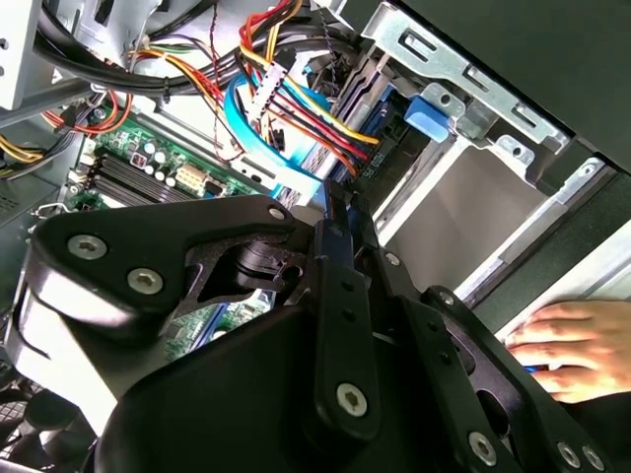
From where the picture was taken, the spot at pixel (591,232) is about 14.9cm away.
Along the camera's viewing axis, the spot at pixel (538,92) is 12.5cm out.
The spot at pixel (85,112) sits 27.7cm from the camera.
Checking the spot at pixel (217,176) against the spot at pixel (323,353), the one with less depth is the spot at pixel (323,353).
